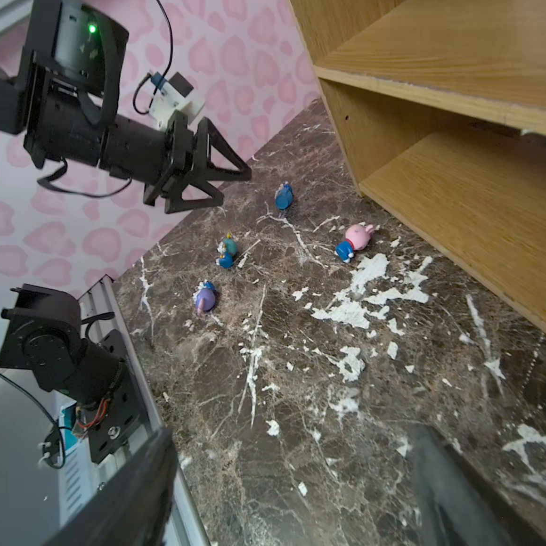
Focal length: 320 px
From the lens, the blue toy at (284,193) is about 0.510 m away.
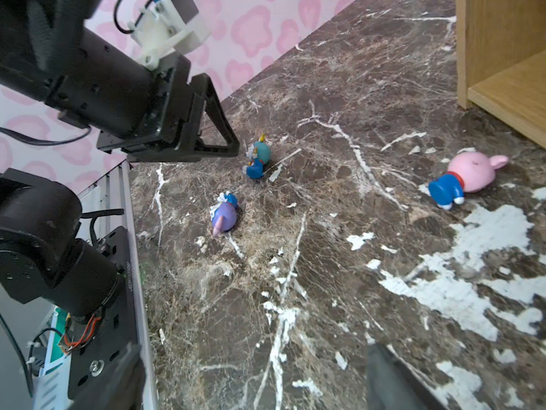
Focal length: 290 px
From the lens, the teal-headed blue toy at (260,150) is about 0.355 m away.
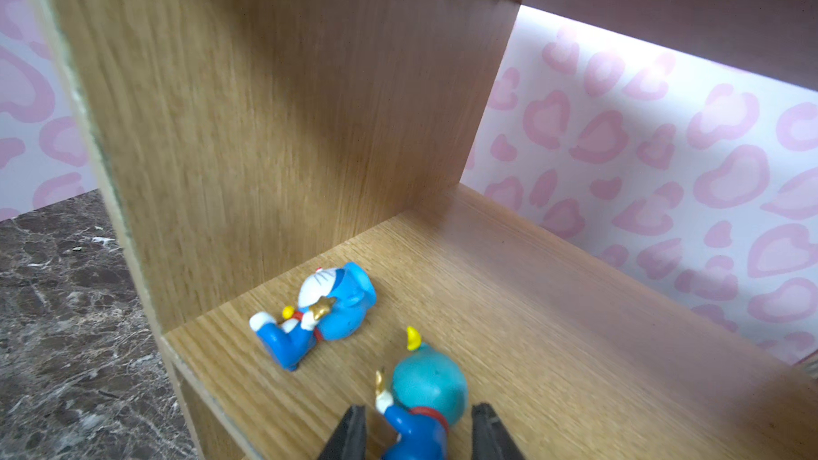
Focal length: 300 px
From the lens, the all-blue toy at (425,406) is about 0.098 m away.
